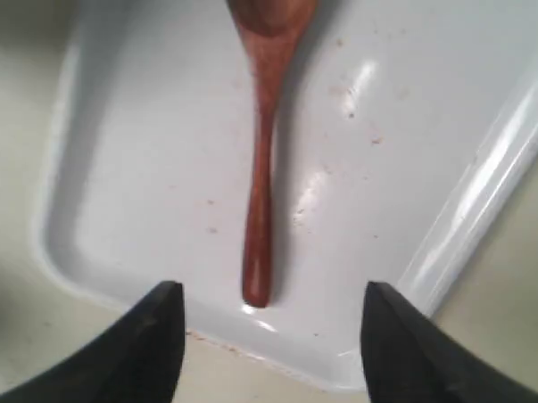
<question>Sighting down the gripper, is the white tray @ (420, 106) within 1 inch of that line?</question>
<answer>nope</answer>
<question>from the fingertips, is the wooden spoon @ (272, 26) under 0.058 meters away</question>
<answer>nope</answer>
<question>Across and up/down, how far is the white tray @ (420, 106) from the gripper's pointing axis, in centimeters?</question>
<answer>right by 6.3, up by 4.1</answer>
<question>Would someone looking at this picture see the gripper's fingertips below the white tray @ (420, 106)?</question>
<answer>yep</answer>
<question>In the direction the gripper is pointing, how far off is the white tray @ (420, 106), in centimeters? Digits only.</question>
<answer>9.1</answer>
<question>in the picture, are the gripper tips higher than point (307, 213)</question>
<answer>nope</answer>
